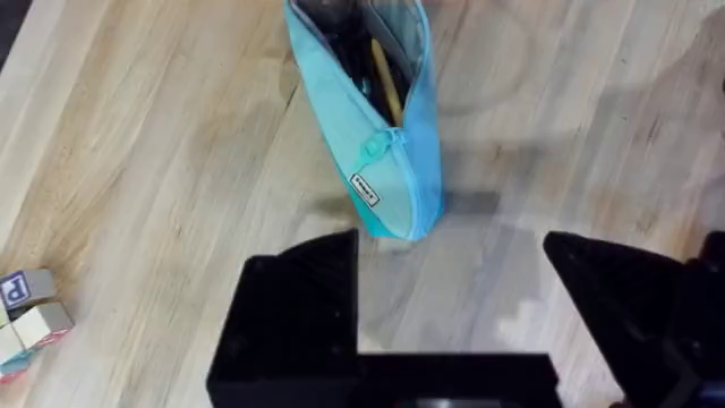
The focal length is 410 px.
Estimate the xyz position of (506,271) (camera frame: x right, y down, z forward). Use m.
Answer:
(0.138, 0.059, 0.385)

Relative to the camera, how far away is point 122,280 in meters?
0.417

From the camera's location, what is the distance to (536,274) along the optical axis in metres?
0.382

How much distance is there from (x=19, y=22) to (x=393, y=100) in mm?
427

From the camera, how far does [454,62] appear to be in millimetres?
406

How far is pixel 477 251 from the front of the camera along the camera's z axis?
0.389 meters

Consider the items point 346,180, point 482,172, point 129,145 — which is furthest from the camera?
point 129,145

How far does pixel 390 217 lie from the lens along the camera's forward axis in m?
0.357

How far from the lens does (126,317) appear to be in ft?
1.357

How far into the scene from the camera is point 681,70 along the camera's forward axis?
387 millimetres

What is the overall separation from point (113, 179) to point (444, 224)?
1.119 feet

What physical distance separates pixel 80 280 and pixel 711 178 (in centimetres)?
61.6

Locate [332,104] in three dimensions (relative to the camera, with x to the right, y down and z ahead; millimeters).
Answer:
(-22, -85, 340)

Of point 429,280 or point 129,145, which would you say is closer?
point 429,280

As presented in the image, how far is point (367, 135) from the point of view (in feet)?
1.058

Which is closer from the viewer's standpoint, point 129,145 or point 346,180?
point 346,180

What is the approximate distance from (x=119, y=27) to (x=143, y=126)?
114mm

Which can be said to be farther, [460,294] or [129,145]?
[129,145]

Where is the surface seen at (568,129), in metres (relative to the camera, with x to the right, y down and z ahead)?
(0.198, -0.074, 0.391)

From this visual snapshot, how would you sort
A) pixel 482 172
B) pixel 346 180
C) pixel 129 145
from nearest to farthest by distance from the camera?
pixel 346 180, pixel 482 172, pixel 129 145

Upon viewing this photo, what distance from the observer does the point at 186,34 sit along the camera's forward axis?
435 millimetres

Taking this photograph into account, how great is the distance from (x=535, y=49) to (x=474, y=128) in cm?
9.8

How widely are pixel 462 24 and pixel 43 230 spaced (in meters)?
0.479
